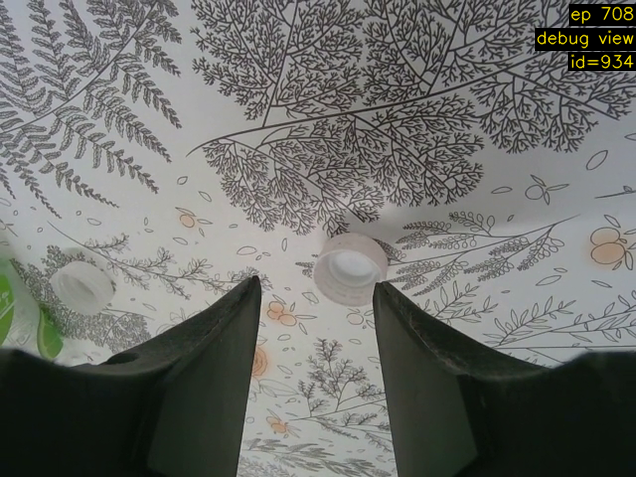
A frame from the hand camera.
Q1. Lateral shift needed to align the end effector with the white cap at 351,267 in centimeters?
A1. Right by 1.5 cm

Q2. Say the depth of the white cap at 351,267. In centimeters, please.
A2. 17.3 cm

